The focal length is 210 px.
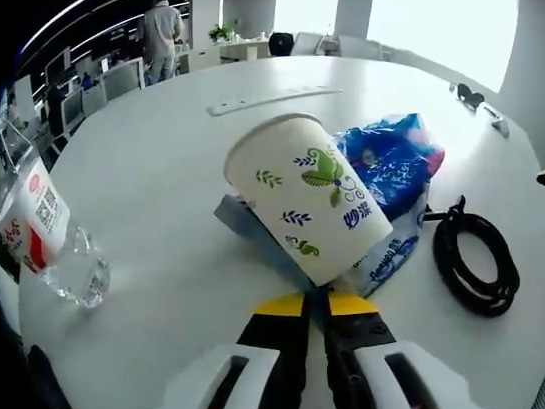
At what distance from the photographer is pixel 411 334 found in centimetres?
9.5

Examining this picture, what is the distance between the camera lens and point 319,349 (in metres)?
0.100

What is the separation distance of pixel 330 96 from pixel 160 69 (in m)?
2.265

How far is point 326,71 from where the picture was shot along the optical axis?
0.584 meters

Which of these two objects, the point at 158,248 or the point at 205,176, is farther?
the point at 205,176

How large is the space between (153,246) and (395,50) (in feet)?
8.885

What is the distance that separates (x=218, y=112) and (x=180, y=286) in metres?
0.292

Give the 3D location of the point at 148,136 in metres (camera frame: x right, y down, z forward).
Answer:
(-0.214, -0.111, 0.299)

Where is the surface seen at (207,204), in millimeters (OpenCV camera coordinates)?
(-59, 0, 185)

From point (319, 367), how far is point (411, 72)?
1.477 m

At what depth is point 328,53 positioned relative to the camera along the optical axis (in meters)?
2.248

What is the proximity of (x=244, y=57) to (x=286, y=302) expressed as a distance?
434.8 centimetres

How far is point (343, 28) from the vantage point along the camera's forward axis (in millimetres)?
2059

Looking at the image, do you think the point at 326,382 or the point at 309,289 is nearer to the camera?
the point at 326,382

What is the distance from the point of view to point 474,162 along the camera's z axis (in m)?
0.229

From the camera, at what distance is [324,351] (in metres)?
0.099

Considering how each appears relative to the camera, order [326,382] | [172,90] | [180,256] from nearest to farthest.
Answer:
[326,382], [180,256], [172,90]

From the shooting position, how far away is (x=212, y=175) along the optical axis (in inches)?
8.37

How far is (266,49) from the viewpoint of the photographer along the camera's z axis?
2.684 m

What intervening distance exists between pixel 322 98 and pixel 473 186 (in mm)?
315

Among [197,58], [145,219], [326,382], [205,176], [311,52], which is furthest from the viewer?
[197,58]

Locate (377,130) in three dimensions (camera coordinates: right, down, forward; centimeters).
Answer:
(9.7, -7.1, 17.3)

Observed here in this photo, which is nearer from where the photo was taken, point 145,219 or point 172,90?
point 145,219
